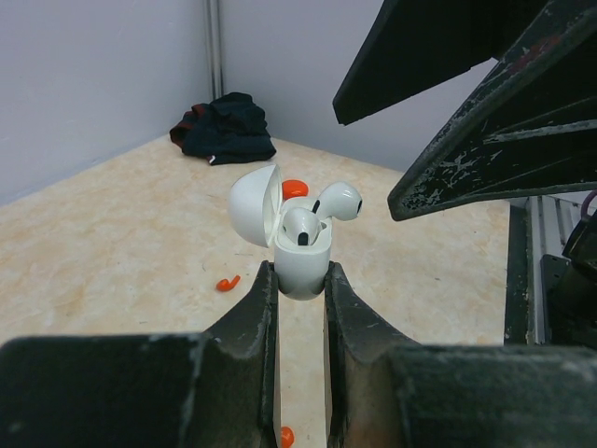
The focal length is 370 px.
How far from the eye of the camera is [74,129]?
616 mm

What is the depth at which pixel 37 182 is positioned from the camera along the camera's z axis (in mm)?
588

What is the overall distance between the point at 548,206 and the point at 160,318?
0.66m

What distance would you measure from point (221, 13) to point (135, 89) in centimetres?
26.5

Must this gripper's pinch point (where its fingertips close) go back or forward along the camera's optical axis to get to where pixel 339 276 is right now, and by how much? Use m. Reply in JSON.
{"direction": "back", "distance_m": 0.019}

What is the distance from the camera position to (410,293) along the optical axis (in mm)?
457

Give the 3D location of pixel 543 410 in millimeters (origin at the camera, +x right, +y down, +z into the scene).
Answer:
(20, 16, 31)

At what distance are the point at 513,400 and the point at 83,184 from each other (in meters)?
0.70

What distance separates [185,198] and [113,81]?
26.7 centimetres

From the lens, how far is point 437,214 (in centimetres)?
61.1

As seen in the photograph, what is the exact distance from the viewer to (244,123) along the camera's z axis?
73.7 cm

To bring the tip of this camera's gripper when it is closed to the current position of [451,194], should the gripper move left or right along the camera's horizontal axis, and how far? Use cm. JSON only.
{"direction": "right", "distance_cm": 4.7}

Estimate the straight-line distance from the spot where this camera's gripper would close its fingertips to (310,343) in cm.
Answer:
25.8

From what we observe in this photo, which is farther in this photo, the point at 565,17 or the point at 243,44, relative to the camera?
the point at 243,44

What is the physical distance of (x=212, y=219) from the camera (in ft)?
1.81

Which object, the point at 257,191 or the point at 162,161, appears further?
the point at 162,161

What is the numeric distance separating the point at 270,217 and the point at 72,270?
422 mm

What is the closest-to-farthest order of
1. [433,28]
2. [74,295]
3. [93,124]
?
[433,28] < [74,295] < [93,124]

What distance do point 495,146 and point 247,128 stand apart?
68.5 cm

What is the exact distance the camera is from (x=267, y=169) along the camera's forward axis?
0.14m

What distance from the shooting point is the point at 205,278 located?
45.1 centimetres

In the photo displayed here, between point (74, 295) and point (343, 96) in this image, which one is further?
point (74, 295)

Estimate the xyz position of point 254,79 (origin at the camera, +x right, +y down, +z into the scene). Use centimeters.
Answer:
(-11.3, -33.2, 83.3)

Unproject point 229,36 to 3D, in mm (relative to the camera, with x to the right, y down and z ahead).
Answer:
(-167, -421, 811)

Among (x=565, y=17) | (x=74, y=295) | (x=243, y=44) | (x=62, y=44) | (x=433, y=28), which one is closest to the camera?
(x=565, y=17)

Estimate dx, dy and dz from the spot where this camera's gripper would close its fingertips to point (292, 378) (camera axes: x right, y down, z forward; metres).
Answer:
(-0.011, 0.130, 0.202)

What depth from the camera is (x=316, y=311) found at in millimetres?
421
